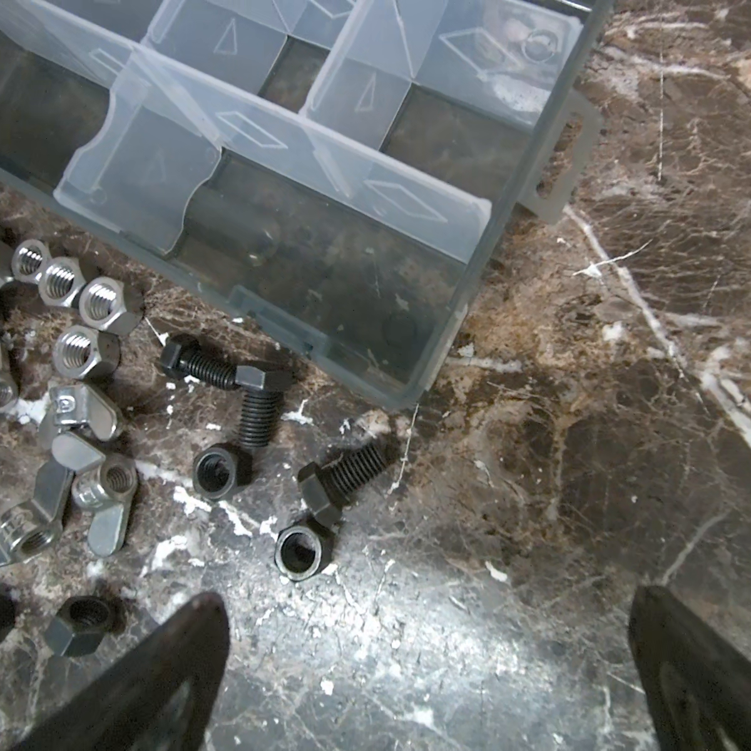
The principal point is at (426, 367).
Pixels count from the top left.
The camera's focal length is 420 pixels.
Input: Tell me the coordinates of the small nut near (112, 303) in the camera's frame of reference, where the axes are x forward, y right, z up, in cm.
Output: [20.8, -15.7, 3.1]
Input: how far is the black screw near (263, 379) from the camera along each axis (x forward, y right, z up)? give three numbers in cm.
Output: [17.2, -6.9, -0.3]
